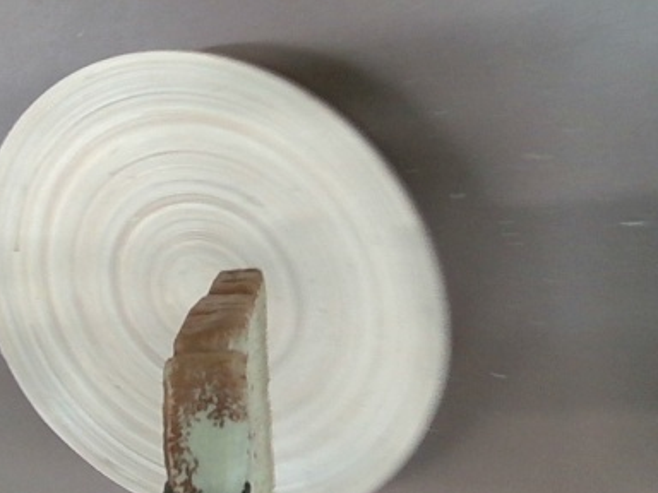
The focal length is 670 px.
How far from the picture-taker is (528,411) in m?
0.40

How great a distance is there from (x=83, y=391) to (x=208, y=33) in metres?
0.26

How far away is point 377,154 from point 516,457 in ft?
0.66

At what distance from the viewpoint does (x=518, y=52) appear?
339mm

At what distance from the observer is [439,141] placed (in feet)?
1.19

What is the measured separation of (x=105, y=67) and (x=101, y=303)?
0.16 m

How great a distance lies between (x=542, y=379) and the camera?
15.24 inches

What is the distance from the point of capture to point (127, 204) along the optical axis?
15.90 inches

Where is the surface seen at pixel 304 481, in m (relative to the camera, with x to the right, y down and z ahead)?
(-0.016, 0.148, 0.411)

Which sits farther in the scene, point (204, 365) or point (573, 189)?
point (573, 189)

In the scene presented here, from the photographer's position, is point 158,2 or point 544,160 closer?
point 544,160

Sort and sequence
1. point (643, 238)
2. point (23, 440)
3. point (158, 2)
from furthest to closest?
point (23, 440) > point (158, 2) > point (643, 238)

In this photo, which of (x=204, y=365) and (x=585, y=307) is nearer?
(x=204, y=365)

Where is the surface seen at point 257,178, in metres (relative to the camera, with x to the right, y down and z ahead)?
(-0.041, -0.038, 0.374)

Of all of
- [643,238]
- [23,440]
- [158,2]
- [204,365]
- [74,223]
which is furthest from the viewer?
[23,440]

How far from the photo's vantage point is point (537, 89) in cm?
34.2

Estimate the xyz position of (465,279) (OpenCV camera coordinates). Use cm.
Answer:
(7.5, 1.9, 38.2)

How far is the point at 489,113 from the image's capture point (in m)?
0.35

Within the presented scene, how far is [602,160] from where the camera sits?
34.4 cm

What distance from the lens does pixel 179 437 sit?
132 millimetres

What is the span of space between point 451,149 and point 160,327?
21.7 centimetres

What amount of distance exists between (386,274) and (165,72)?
0.528ft

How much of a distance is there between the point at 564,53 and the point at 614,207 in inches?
3.16
